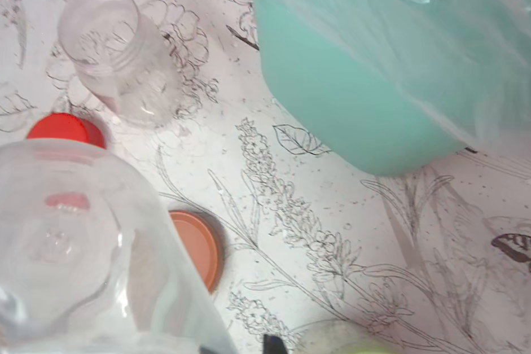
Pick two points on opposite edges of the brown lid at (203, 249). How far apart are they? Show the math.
True span ≈ 6.2 cm
Edge pixels: (184, 212), (219, 277)
Span in the image = √((219 - 184)² + (277 - 212)²) = 74 px
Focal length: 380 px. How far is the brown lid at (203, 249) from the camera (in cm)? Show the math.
Distance from the camera = focal length × true span / span in the image = 380 × 6.2 / 74 = 31.8 cm
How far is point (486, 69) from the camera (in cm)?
13.5
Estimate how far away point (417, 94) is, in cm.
17.5
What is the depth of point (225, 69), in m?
0.402
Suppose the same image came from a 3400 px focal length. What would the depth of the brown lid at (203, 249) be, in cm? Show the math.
Distance from the camera = focal length × true span / span in the image = 3400 × 6.2 / 74 = 284.9 cm
